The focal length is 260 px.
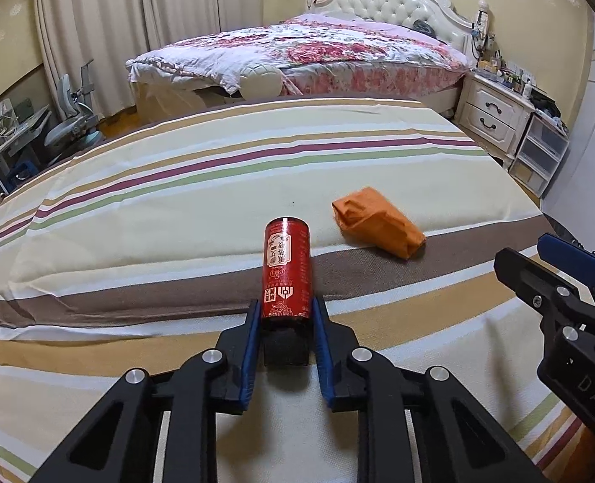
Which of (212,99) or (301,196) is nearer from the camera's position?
(301,196)

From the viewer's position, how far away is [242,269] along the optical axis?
0.468ft

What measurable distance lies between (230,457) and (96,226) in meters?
0.20

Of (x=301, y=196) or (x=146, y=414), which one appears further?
(x=301, y=196)

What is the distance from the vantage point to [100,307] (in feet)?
0.40

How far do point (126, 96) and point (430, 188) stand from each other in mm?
2886

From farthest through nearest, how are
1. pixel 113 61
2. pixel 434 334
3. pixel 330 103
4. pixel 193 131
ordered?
pixel 113 61
pixel 330 103
pixel 193 131
pixel 434 334

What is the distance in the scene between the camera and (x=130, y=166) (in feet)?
0.72

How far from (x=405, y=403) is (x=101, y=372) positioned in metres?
0.15

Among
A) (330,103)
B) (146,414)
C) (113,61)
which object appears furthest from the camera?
(113,61)

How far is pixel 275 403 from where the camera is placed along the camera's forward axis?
3.86 inches

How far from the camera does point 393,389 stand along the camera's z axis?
0.201 ft

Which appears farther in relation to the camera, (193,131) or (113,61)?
(113,61)

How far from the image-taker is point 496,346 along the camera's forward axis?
10.6 centimetres

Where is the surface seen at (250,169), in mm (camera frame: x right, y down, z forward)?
(-38, -59, 203)

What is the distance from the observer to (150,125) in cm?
28.3

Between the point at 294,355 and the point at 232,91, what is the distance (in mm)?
552

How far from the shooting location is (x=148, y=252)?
15.0 centimetres

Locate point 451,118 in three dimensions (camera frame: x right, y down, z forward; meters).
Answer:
(1.115, -0.880, 1.458)

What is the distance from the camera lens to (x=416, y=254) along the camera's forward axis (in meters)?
0.15

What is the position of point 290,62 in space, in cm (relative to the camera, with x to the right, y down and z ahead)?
(-1.3, -43.8, 52.0)

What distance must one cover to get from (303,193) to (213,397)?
0.484 ft

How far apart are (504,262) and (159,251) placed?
0.662 feet
